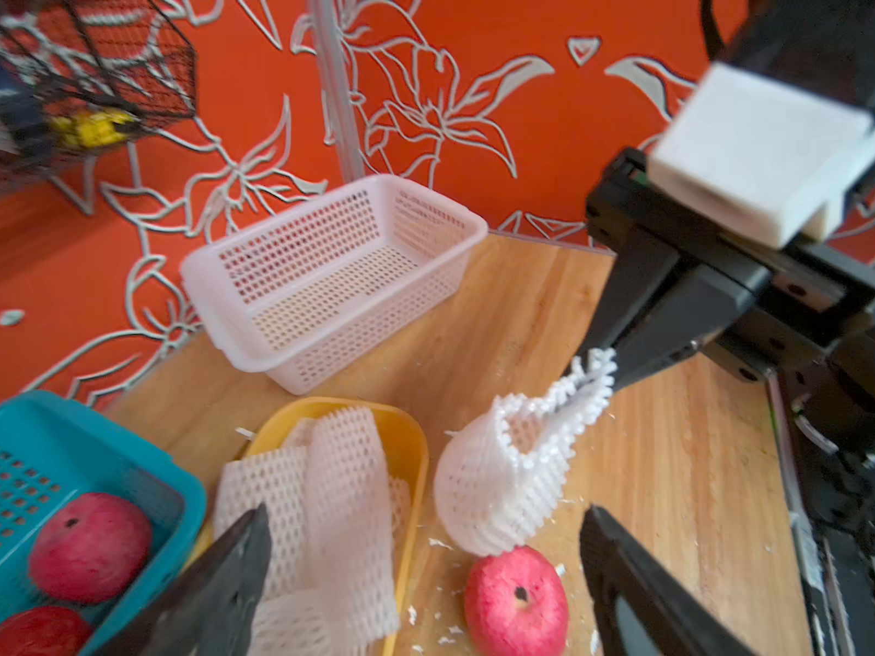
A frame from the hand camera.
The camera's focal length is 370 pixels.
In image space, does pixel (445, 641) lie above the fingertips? no
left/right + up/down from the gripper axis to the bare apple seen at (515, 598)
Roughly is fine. right by 6 cm and down by 18 cm
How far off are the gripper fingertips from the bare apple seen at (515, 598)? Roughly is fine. 20 cm
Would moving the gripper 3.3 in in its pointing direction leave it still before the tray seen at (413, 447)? yes
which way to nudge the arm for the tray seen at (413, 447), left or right left
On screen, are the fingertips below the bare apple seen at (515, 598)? no
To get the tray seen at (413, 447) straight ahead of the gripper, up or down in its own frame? down
